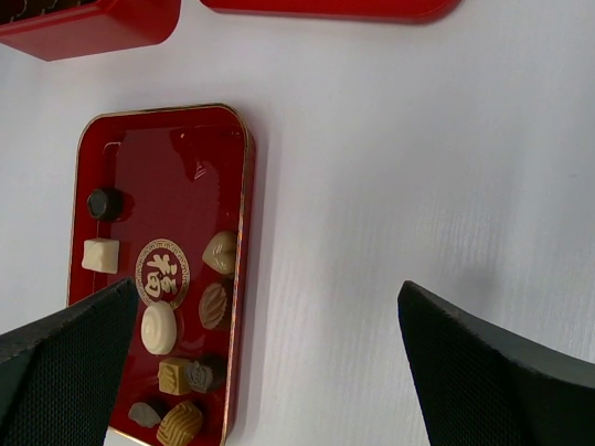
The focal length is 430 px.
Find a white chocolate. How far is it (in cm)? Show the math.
Location: (99, 251)
Edges: (84, 254), (117, 256)
Size in the image = √((117 - 84)² + (256 - 254)²) = 33 px
Actual size ≈ 2.6 cm
Depth = focal length × actual size / size in the image = 430 × 2.6 / 33 = 33.9 cm
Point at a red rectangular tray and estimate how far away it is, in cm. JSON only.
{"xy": [136, 13], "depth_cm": 29.9}
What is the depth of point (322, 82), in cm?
26.4
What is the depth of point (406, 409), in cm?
23.6
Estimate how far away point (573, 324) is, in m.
0.198
